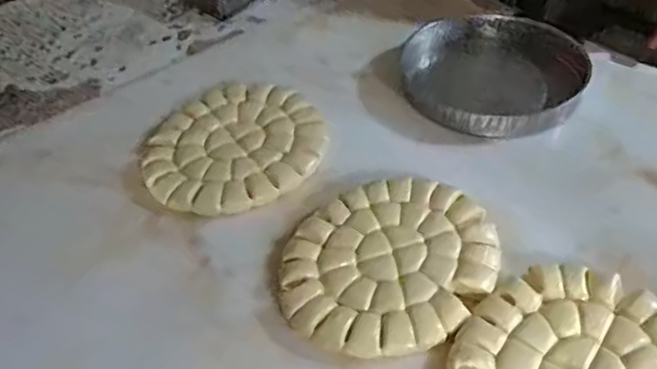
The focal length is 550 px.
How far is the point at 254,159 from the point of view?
827 mm

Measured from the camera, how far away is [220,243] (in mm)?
742

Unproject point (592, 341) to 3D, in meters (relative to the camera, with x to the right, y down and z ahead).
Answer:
(0.287, 0.171, 0.570)

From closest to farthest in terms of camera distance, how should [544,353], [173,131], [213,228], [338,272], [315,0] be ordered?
[544,353]
[338,272]
[213,228]
[173,131]
[315,0]

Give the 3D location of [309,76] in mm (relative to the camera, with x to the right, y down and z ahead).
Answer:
(-33, -195, 1016)

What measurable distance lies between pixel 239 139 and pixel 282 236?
205mm

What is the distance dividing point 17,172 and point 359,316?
78.6 cm

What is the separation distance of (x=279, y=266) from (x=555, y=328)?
33.5 centimetres

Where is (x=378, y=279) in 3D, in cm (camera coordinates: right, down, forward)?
(6.2, 11.6, 66.1)

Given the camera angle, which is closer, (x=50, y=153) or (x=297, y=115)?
(x=297, y=115)

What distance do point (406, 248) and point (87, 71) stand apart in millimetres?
766

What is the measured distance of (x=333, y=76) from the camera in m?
1.01

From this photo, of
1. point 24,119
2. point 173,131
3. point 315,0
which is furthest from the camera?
point 315,0

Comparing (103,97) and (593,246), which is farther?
(103,97)

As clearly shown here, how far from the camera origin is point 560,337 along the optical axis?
0.58 metres

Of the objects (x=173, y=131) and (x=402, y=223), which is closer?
(x=402, y=223)

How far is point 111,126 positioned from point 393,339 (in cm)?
81.2

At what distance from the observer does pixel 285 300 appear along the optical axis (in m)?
0.66

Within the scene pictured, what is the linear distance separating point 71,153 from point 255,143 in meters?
0.49

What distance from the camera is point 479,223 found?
71.0 cm

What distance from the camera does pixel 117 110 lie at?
1.13 meters

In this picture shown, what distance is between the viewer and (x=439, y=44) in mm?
1019

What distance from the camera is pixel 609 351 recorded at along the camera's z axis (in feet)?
1.84
